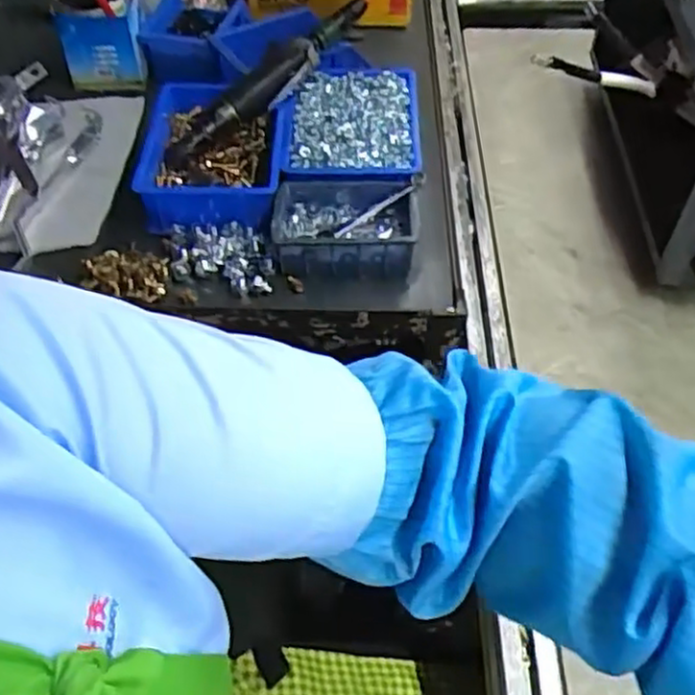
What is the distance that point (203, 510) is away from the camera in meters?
0.27

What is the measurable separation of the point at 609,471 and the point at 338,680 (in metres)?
0.45

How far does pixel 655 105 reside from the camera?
0.77 meters

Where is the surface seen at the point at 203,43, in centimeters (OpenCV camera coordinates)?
(-18.0, -38.1, 92.9)

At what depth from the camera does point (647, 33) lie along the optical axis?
93.6 centimetres

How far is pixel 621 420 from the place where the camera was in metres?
0.29

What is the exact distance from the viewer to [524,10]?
4.000 feet

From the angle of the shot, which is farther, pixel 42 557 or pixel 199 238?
pixel 199 238

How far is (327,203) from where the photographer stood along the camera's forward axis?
0.80 meters

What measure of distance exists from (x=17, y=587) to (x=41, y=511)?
0.081 ft

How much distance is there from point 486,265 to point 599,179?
21.3 cm

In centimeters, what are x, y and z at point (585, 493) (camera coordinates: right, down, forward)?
(8.9, 5.5, 27.6)

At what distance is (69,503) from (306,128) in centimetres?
66.9

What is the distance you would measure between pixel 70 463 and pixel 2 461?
0.02 m

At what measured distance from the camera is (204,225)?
796 mm

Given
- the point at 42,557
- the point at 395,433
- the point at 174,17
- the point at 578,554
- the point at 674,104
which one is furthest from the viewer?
the point at 174,17

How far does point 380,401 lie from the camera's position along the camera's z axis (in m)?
0.32

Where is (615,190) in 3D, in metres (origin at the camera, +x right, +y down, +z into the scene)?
(0.317, -0.186, 0.875)

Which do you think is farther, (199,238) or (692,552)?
(199,238)

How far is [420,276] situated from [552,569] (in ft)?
1.71

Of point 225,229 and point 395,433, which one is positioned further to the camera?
point 225,229

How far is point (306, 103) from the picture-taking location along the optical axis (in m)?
0.85

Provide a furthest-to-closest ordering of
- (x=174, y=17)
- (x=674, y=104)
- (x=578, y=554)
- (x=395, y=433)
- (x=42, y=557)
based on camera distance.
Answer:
(x=174, y=17) → (x=674, y=104) → (x=395, y=433) → (x=578, y=554) → (x=42, y=557)
